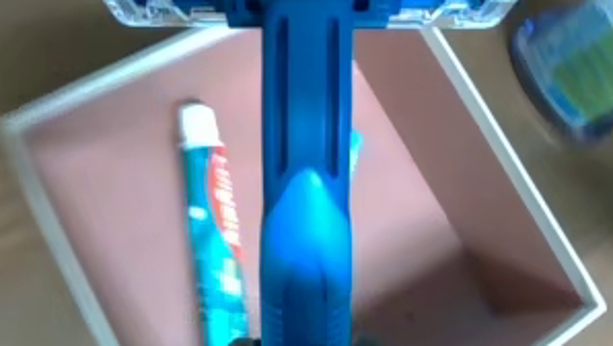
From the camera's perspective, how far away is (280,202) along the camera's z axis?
77 mm

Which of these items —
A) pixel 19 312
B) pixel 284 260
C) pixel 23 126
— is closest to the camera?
pixel 284 260

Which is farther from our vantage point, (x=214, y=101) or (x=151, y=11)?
(x=214, y=101)

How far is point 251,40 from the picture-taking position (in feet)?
1.262

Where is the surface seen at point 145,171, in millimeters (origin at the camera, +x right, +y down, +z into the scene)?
(-87, -1, 359)

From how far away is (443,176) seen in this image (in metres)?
0.369

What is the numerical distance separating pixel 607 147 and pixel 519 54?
0.272ft

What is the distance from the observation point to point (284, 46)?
0.259ft

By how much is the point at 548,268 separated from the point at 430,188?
9.0cm

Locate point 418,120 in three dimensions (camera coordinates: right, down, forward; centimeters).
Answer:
(6.0, -2.9, 36.2)

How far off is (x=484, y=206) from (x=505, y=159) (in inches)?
1.61

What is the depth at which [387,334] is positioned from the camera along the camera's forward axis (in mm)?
367

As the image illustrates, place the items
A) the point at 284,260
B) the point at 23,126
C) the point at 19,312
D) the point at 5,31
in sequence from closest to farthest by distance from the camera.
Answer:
the point at 284,260 → the point at 23,126 → the point at 19,312 → the point at 5,31

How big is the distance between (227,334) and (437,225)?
0.134 metres

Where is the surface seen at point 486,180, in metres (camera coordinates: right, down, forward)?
(0.088, 0.003, 0.329)

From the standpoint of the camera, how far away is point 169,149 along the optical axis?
36.4 cm

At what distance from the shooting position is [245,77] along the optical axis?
0.382 meters

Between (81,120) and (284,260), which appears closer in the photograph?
(284,260)

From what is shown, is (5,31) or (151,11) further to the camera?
(5,31)

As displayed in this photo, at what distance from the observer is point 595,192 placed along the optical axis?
0.418 metres

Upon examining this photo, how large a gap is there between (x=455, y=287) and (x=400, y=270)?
33 mm

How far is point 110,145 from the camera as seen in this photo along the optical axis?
358 millimetres

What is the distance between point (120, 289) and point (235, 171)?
0.086 m
